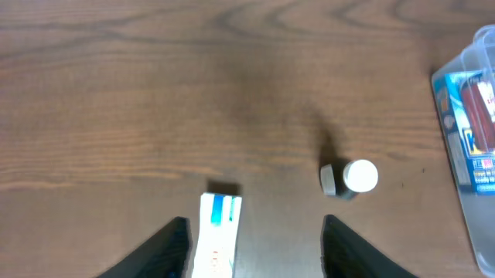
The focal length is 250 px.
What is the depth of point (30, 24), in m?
0.44
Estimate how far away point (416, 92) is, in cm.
38.6
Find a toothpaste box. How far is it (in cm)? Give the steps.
Pixel: (462, 89)
Opposite edges: (460, 72), (479, 193)
Apparent size = sqrt((479 - 460)^2 + (193 - 72)^2) = 122 px
Real size ≈ 16.1 cm
Depth = focal length * real size / apparent size = 250 * 16.1 / 122 = 33.0 cm
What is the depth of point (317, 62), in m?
0.40
